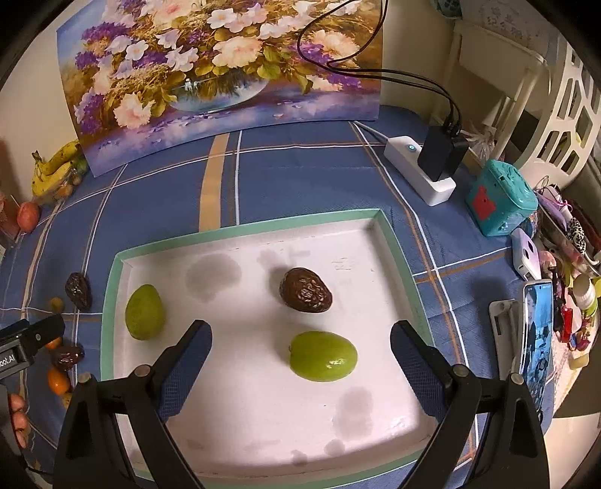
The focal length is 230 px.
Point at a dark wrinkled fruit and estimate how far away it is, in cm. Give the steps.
Position in the image: (303, 291)
Opposite edges: (282, 280), (331, 303)
Size in pixels = sqrt((331 - 282)^2 + (303 - 280)^2) = 54 px
Physical size: about 4.5 cm
Distance = focal length * physical size / size in pixels = 230 * 4.5 / 54 = 19.2 cm
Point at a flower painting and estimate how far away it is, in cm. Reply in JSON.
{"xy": [213, 68], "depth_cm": 25.3}
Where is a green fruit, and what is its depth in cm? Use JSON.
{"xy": [320, 355], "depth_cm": 15.0}
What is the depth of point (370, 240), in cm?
23.6
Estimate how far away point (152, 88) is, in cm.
24.5
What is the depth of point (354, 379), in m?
0.171
